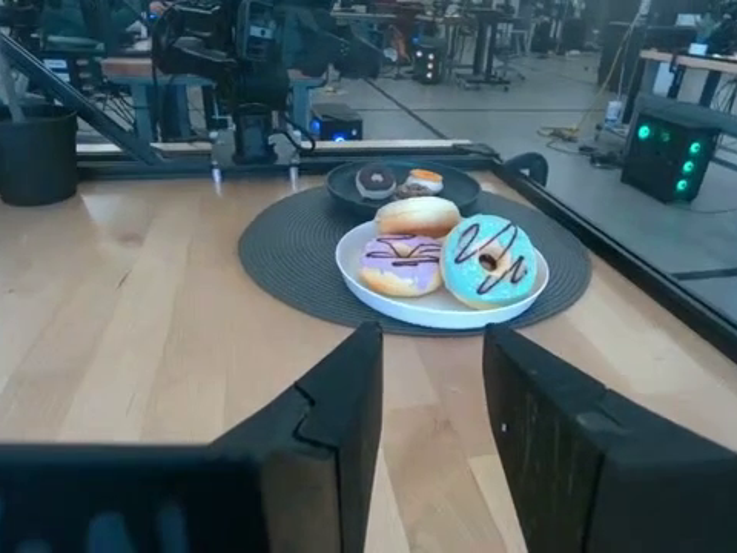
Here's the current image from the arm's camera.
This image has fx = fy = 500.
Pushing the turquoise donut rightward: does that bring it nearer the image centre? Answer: no
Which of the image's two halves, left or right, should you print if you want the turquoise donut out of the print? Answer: left
